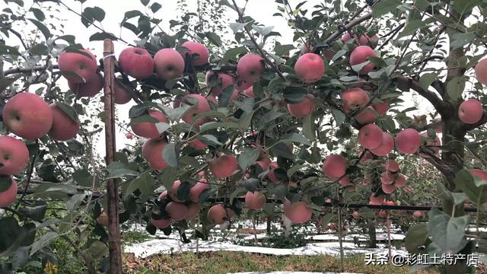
check: width of the green leaf near (447,230) < 0.09 meters? Return a boolean.
true
Width across the red apple near (77,66), please. Give it in m. Digits only.
0.08
Can you tell how far the red apple near (77,66) is from the camera (m)? Digits only.
1.19
